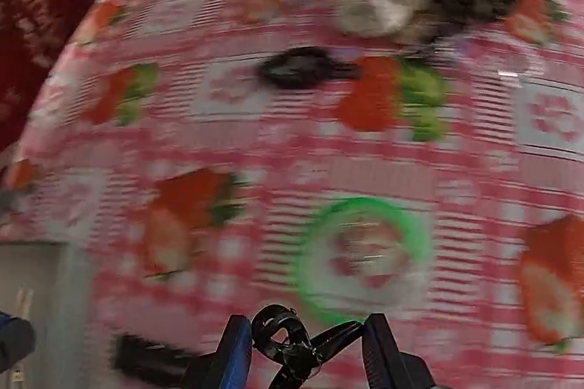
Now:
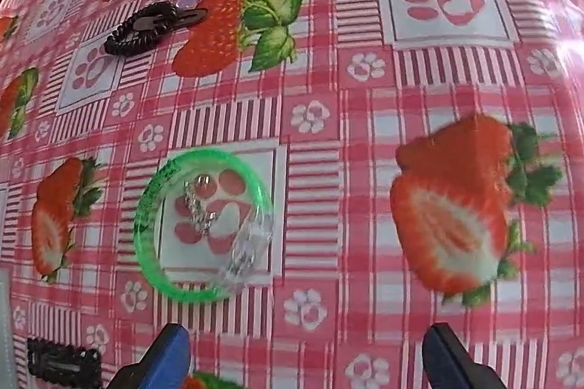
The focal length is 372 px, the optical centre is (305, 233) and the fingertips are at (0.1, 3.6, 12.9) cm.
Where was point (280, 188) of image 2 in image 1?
[432, 244]
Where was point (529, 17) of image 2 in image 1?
out of view
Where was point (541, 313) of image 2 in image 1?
out of view
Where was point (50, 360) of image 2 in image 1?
[146, 358]
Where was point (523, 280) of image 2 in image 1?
out of view
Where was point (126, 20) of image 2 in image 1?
[278, 52]
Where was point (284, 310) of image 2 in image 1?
[425, 343]
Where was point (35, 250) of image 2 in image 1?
[146, 246]
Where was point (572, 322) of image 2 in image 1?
out of view
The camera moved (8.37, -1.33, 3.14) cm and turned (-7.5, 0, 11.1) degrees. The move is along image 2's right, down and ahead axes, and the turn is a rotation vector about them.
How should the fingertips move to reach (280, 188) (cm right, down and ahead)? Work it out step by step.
In image 1: (432, 244)
Lens distortion: small
Corrected for the turn = (432, 244) rotated by (7.5, 0, -11.1) degrees = (428, 171)
Disparity in x = 428 − 280 = 148 px
Pixels from centre = 428 − 305 = 123 px
Depth = (focal length × move right − pixels from centre × move ahead) ÷ disparity = (372 × 8.37 − 123 × 3.14) ÷ 148 = (3113.64 − 386.22) ÷ 148 = 2727.42 ÷ 148 = 18.4 cm
Right of the camera = (x − centre x) × depth ÷ focal length = (280 − 305) × 18.4 ÷ 372 = -1.2 cm
Down from the camera = (y − centre y) × depth ÷ focal length = (188 − 233) × 18.4 ÷ 372 = -2.2 cm
Offset = (right, down, depth) − fingertips = (-1.2, -2.2, 18.4) − (0.1, 3.6, 12.9) = (-1.3, -5.8, 5.5) cm
Between the fingers? no
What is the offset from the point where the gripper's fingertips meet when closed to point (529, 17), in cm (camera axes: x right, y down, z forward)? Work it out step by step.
In image 1: out of view, so can't triangulate
Depth ≈ 15.7 cm
Right of the camera ≈ 12.8 cm
Down from the camera ≈ -12.3 cm
Offset = (right, down, depth) − fingertips = (12.8, -12.3, 15.7) − (0.1, 3.6, 12.9) = (12.7, -15.9, 2.8) cm
Between the fingers? no
